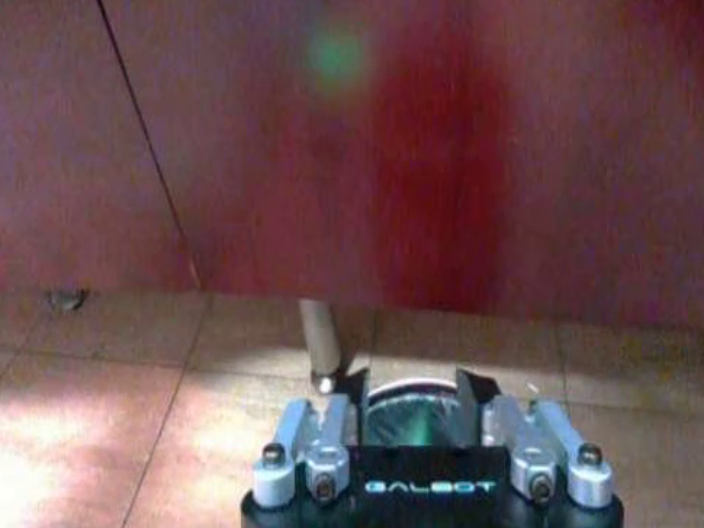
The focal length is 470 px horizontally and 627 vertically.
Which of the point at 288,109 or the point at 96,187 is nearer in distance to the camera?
the point at 288,109

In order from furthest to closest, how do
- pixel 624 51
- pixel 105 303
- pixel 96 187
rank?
1. pixel 105 303
2. pixel 96 187
3. pixel 624 51

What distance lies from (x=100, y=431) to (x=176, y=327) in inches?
6.31

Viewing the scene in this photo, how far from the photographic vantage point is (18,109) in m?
0.488

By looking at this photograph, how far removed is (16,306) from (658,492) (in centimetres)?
105.2

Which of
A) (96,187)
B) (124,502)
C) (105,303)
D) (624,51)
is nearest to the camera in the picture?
(624,51)

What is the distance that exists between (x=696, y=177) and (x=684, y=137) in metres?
0.038

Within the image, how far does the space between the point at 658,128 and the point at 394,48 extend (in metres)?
0.232

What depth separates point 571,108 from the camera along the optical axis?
0.385 m

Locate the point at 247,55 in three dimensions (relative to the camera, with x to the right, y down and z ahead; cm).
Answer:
(-9.0, -13.6, 41.3)

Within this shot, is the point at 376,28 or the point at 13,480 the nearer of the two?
the point at 376,28

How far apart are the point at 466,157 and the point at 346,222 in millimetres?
137

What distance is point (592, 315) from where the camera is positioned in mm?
513

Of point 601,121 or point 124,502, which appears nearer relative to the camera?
point 601,121

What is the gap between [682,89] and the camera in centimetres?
35.8

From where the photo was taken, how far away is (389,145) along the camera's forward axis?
43.7 centimetres

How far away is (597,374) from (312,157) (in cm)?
52.8

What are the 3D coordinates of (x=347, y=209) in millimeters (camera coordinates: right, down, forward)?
(-3, -42, 488)

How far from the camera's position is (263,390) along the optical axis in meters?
0.753

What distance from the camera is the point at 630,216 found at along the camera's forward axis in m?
0.433

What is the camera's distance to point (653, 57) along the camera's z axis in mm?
349

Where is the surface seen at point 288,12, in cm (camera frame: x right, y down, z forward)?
(-5.2, -15.4, 38.5)

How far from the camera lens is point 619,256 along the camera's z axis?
46.0 centimetres
